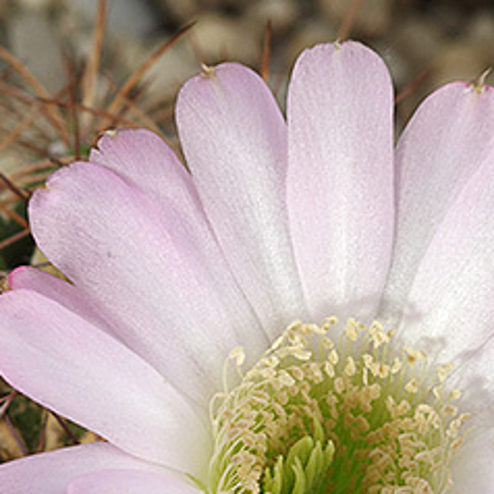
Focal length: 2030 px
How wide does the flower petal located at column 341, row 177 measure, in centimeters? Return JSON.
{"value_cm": 0.8}
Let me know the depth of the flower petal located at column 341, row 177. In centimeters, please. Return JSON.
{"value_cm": 16.1}
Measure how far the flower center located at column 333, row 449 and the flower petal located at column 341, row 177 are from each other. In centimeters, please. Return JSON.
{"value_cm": 2.3}
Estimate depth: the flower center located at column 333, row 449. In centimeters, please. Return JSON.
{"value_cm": 16.9}
